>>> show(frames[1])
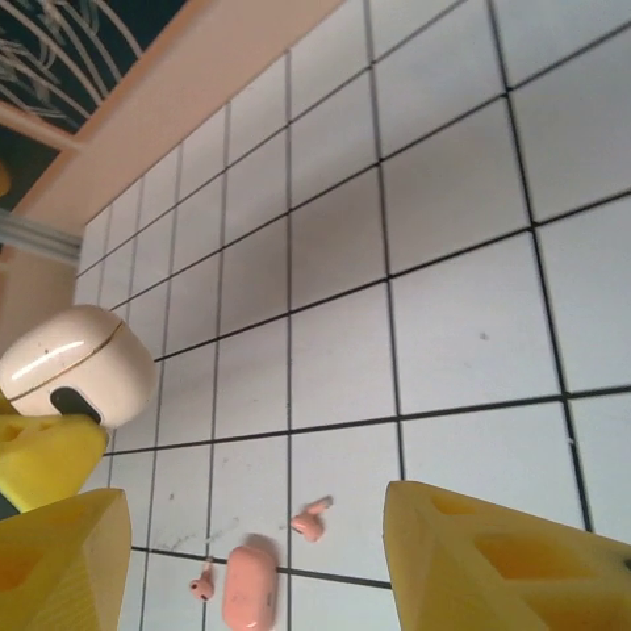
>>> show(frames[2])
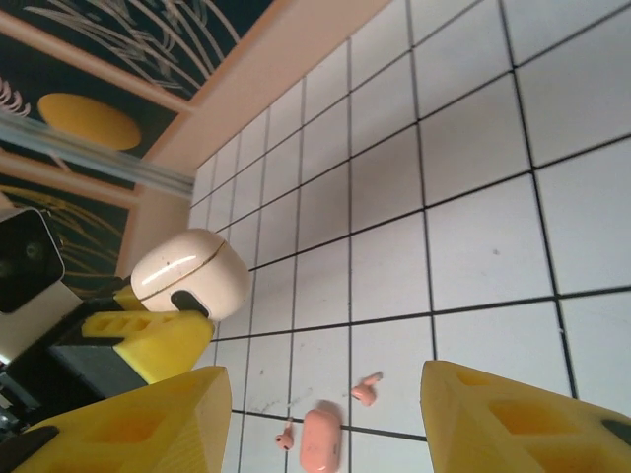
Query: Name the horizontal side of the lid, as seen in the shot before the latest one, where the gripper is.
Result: right
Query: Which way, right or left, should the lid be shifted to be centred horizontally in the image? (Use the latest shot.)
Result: right
